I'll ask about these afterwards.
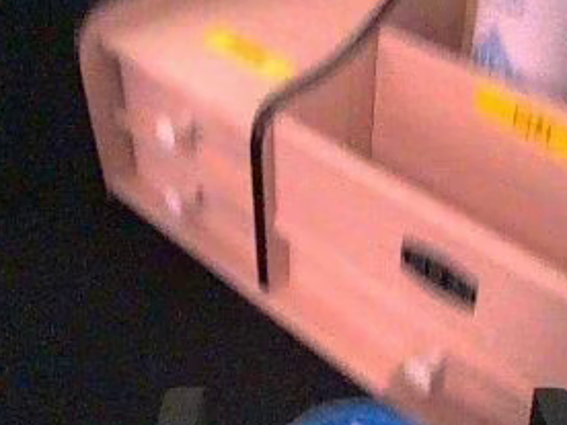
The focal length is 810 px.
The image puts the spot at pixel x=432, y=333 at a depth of 276 millimetres.
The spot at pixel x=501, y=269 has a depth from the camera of 236 millimetres.
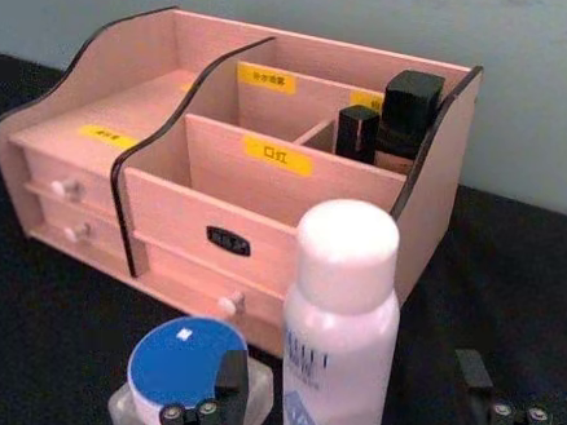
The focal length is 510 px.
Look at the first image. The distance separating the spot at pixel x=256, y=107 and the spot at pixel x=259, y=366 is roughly 101 millimetres.
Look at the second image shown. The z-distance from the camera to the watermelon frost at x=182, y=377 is 232 millimetres.
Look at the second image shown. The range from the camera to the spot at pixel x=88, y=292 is 357 millimetres.
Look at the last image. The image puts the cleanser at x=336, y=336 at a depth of 174 millimetres.
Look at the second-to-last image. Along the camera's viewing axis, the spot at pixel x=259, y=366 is 321 millimetres out.
